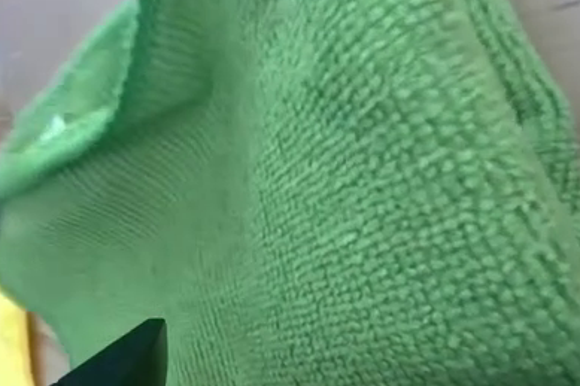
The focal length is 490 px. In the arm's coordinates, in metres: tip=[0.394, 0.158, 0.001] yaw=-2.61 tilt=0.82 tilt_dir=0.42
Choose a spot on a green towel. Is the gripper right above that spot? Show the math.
Green towel: at (285, 178)
Going straight down, the gripper lands at: (280, 338)
Gap right in the picture ≈ 0.005 m
Gap up in the picture ≈ 0.036 m
Picture right, in the arm's axes = (cos(yaw), sin(yaw)) = (cos(-2.61), sin(-2.61)) = (-0.862, -0.507)
Picture up, in the arm's axes = (-sin(yaw), cos(yaw)) = (0.507, -0.862)
Move = gap right × picture right + gap up × picture up = 0.005 × (-0.862, -0.507) + 0.036 × (0.507, -0.862) = (0.014, -0.034) m
Goal = tip + move = (0.394, 0.158) + (0.014, -0.034) = (0.408, 0.124) m
Distance to move = √(0.014² + (-0.034)²) = 0.037 m
Lined up (within 0.02 m)? 0.037 ≥ 0.02, so no
